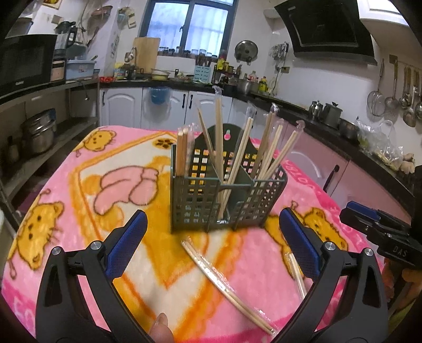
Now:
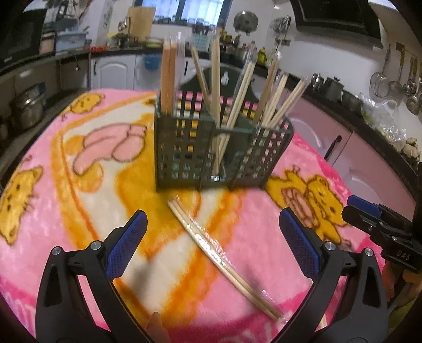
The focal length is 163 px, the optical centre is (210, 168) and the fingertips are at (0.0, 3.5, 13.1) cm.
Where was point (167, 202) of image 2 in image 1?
[180, 242]
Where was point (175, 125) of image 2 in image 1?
[187, 184]
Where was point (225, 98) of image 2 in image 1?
[228, 152]
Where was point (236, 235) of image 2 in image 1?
[238, 268]
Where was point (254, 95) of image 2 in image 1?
[253, 146]
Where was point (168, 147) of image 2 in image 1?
[181, 199]
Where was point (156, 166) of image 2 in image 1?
[171, 213]
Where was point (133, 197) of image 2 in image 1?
[151, 237]
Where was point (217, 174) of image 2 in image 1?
[222, 218]
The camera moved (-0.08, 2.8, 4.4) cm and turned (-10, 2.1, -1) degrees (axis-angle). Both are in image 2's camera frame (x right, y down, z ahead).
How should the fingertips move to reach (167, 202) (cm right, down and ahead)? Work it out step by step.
Same point in image 1: (180, 242)
Lens distortion: small
Corrected for the turn = (180, 242) rotated by (10, -2.1, 1) degrees = (175, 210)
Parallax in x = 175 − 167 = 8 px, too small to triangulate
Depth ≈ 20.0 cm
Right of the camera ≈ -5.6 cm
Down from the camera ≈ 4.4 cm
Offset = (right, down, depth) − fingertips = (-5.6, 4.4, 20.0) − (0.0, 3.5, 13.1) = (-5.6, 0.9, 6.9) cm
Between the fingers? no
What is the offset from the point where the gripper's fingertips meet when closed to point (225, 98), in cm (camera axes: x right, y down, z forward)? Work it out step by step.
Same point in image 1: (228, 152)
Lens distortion: too large to triangulate
Depth ≈ 22.2 cm
Right of the camera ≈ 2.2 cm
Down from the camera ≈ -10.2 cm
Offset = (right, down, depth) − fingertips = (2.2, -10.2, 22.2) − (0.0, 3.5, 13.1) = (2.2, -13.7, 9.1) cm
Between the fingers? no
